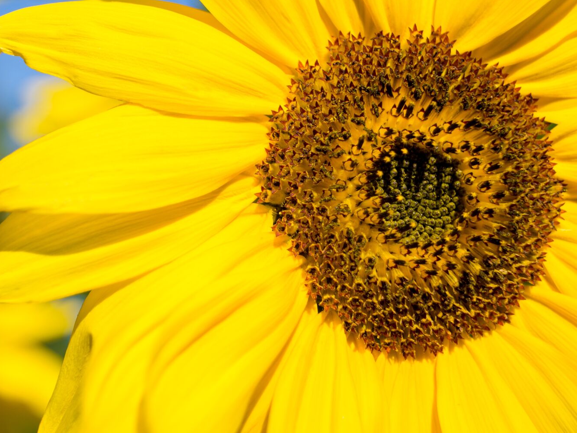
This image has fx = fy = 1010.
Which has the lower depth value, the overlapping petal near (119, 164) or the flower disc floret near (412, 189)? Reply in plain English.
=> Between the overlapping petal near (119, 164) and the flower disc floret near (412, 189), the one that comes first in depth is the overlapping petal.
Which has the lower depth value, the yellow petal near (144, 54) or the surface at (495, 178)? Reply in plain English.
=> Between the yellow petal near (144, 54) and the surface at (495, 178), the one that comes first in depth is the yellow petal near (144, 54).
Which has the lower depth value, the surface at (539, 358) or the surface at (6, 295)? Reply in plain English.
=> Between the surface at (539, 358) and the surface at (6, 295), the one that comes first in depth is the surface at (6, 295).
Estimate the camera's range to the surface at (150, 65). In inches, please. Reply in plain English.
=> From the viewpoint of this photo, the surface at (150, 65) is 8.4 inches away.
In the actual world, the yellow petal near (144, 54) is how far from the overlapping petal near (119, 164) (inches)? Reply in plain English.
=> Going straight from the yellow petal near (144, 54) to the overlapping petal near (119, 164) covers 0.9 inches.
